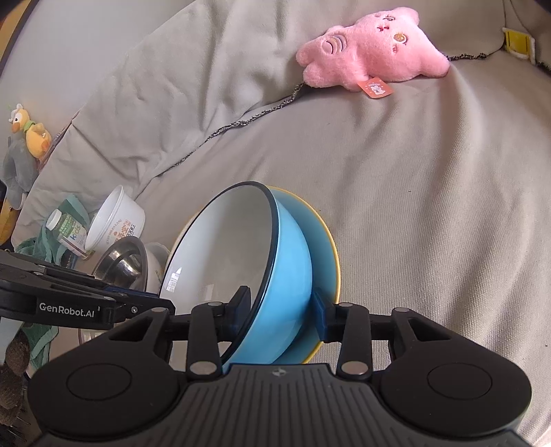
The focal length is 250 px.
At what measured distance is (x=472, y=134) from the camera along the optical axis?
0.662 ft

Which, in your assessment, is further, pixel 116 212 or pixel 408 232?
pixel 116 212

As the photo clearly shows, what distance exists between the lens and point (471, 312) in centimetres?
14.3

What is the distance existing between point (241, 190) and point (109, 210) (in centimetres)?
46.6

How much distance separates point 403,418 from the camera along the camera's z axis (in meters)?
0.037

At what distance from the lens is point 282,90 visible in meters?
0.437

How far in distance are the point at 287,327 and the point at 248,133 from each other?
15.34 inches

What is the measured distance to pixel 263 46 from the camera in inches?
14.75

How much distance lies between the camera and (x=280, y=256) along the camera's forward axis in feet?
0.340

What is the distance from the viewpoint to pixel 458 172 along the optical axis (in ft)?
0.641

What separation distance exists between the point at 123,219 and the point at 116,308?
0.336 m

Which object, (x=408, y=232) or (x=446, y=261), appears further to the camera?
(x=408, y=232)

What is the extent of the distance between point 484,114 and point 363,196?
0.202 meters

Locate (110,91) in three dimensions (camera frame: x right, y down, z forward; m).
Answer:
(-0.379, -0.315, 0.421)

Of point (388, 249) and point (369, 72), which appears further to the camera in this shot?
point (369, 72)

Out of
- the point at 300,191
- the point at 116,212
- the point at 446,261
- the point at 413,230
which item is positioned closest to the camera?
the point at 446,261

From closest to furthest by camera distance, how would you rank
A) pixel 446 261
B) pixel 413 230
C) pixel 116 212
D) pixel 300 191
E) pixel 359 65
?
1. pixel 446 261
2. pixel 413 230
3. pixel 300 191
4. pixel 359 65
5. pixel 116 212

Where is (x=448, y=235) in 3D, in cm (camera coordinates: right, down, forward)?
(13.9, 0.3, 17.9)

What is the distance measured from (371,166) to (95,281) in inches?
11.16

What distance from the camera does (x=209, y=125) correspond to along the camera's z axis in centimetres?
48.7

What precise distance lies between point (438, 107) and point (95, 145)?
2.442 feet

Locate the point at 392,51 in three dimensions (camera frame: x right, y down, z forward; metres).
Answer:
(0.164, -0.265, 0.281)

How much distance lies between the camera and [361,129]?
29.3cm
